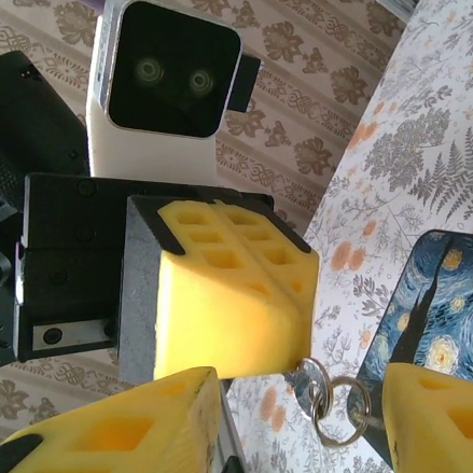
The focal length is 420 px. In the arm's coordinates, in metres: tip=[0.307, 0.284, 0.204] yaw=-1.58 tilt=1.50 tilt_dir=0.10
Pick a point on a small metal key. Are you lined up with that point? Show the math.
Small metal key: at (306, 377)
Spot straight below the gripper: (319, 391)
Offset right in the image ~ -0.003 m
Offset up in the image ~ 0.005 m
Image right, in the arm's axes = (cos(yaw), sin(yaw)) = (cos(-1.58), sin(-1.58)) = (-0.009, -1.000)
Image up, in the arm's axes = (-sin(yaw), cos(yaw)) = (1.000, -0.009)
Move = offset right * image right + offset up * image up = -0.003 * (-0.009, -1.000) + 0.005 * (1.000, -0.009) = (0.005, 0.003) m
New position = tip + move = (0.307, 0.284) + (0.005, 0.003) = (0.312, 0.287) m
Distance to move = sqrt(0.005**2 + 0.003**2) = 0.006 m
Lined up (within 0.02 m)? 0.006 < 0.02, so yes
